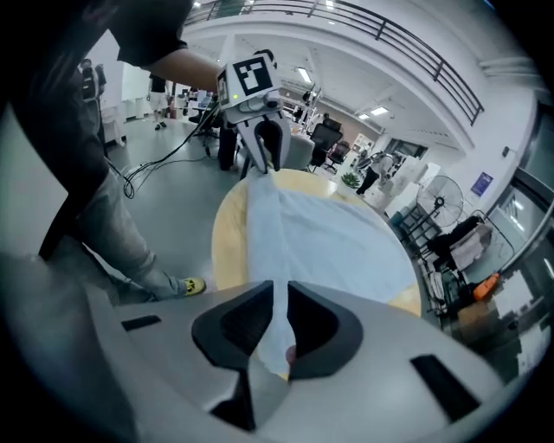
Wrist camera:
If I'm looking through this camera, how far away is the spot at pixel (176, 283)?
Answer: approximately 0.528 meters
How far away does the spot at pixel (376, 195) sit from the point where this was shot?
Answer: approximately 3.501 meters
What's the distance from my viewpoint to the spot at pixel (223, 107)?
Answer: approximately 0.166 meters
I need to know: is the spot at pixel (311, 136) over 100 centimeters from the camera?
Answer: yes
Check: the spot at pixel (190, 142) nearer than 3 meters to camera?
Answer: yes
